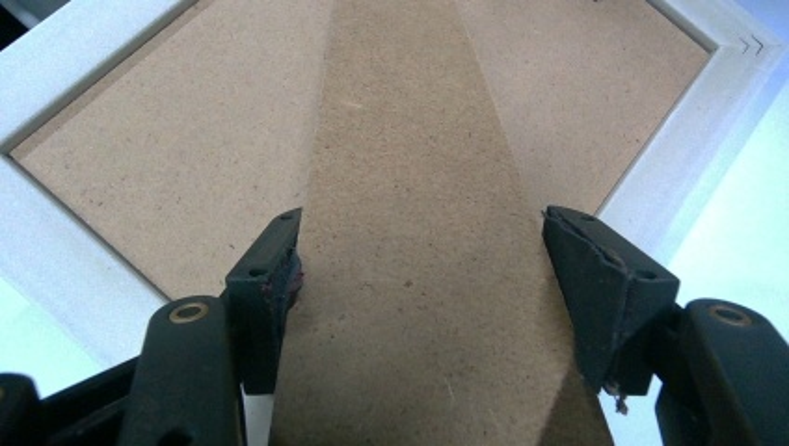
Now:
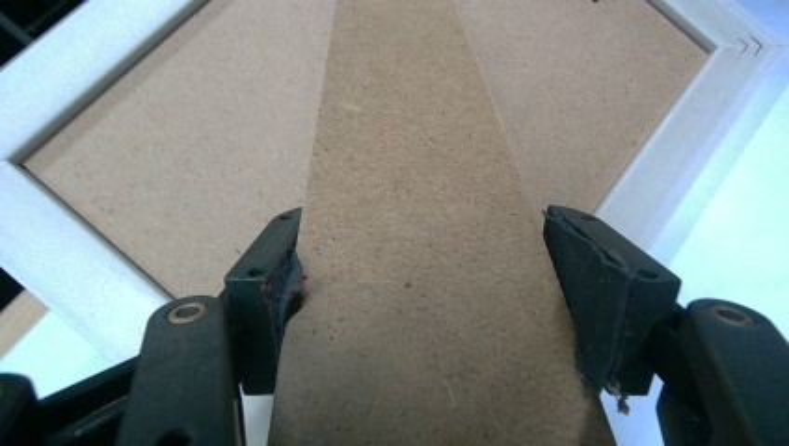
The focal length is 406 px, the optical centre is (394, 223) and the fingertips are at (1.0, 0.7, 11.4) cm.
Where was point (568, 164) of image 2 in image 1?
[571, 161]
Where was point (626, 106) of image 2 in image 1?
[628, 104]
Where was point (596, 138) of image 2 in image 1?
[599, 135]
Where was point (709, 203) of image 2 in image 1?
[707, 204]
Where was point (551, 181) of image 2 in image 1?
[554, 178]
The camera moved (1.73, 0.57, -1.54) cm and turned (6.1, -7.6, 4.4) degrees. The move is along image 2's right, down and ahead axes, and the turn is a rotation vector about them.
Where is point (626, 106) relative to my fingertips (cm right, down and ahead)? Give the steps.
In image 1: (628, 104)
Lens distortion: small
Corrected for the turn = (628, 104) rotated by (-6.1, 7.6, -4.4) degrees = (689, 121)
Shift in x = 689 - 626 = 63 px
Pixels from centre = 689 - 394 = 295 px
Depth = (focal length * move right - pixels from centre * move ahead) / shift = (406 * 1.73 - 295 * (-1.54)) / 63 = (702.38 - (-454.3)) / 63 = 1156.68 / 63 = 18.4 cm
Right of the camera = (x - centre x) * depth / focal length = (626 - 394) * 18.4 / 406 = 10.5 cm
Down from the camera = (y - centre y) * depth / focal length = (106 - 223) * 18.4 / 406 = -5.3 cm
From the fingertips = (right, down, depth) - fingertips = (10.5, -5.3, 18.4) - (1.0, 0.7, 11.4) = (9.5, -6.0, 7.0) cm
Is that point where the fingertips would close? no
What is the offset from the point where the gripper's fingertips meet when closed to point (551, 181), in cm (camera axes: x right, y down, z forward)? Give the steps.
In image 1: (554, 178)
Lens distortion: small
Corrected for the turn = (554, 178) rotated by (-6.1, 7.6, -4.4) degrees = (616, 205)
Shift in x = 616 - 551 = 65 px
Pixels from centre = 616 - 394 = 222 px
Depth = (focal length * move right - pixels from centre * move ahead) / shift = (406 * 1.73 - 222 * (-1.54)) / 65 = (702.38 - (-341.88)) / 65 = 1044.26 / 65 = 16.1 cm
Right of the camera = (x - centre x) * depth / focal length = (551 - 394) * 16.1 / 406 = 6.2 cm
Down from the camera = (y - centre y) * depth / focal length = (181 - 223) * 16.1 / 406 = -1.7 cm
From the fingertips = (right, down, depth) - fingertips = (6.2, -1.7, 16.1) - (1.0, 0.7, 11.4) = (5.2, -2.4, 4.7) cm
Is that point where the fingertips would close? no
